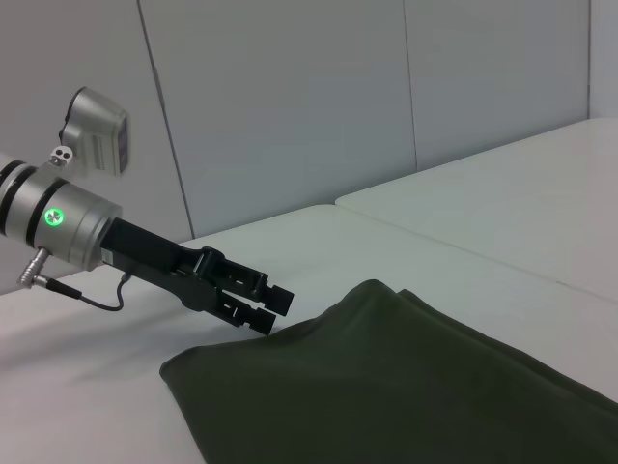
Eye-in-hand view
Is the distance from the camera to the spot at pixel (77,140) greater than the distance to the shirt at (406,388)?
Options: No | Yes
Yes
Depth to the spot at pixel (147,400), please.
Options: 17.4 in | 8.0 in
17.4 in
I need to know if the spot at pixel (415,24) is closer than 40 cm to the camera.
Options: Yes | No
No
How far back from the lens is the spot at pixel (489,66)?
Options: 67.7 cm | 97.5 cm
97.5 cm
